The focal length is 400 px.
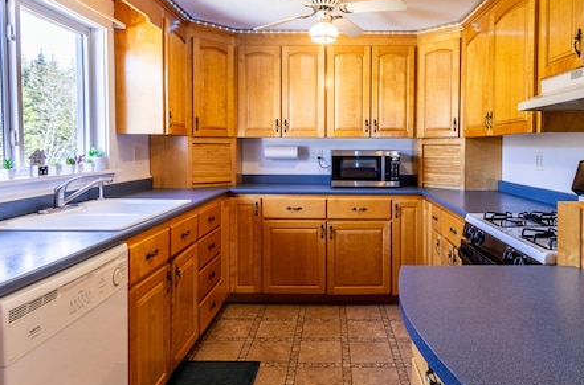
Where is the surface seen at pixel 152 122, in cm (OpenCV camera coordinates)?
(-94, -49, 288)

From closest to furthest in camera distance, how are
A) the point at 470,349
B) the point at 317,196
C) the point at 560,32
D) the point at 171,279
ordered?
the point at 470,349, the point at 560,32, the point at 171,279, the point at 317,196

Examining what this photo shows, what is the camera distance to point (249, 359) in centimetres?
246

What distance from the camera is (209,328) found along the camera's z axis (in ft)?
9.54

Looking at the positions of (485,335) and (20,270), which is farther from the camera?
(20,270)

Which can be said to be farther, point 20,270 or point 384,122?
point 384,122

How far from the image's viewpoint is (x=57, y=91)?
8.11 feet

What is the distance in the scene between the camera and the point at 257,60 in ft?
11.2

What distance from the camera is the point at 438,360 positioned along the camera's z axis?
59cm

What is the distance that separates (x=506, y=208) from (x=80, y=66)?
9.16 feet

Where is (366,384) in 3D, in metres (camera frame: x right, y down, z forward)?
(0.40, 1.02, 2.12)

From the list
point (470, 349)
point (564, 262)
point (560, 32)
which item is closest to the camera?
point (470, 349)

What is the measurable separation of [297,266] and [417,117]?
5.28 feet

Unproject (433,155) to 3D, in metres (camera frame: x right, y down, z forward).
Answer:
(1.24, -0.32, 3.31)

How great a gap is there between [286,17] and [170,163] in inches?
57.8

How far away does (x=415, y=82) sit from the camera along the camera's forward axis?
10.7 ft

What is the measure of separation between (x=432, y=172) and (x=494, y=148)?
546mm

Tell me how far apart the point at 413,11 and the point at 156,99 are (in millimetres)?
1928

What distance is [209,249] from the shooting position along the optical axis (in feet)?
9.36

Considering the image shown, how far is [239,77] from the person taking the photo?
3.45 meters

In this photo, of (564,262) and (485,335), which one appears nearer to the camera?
(485,335)

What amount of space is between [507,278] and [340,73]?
2.66 meters

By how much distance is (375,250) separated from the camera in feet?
10.3
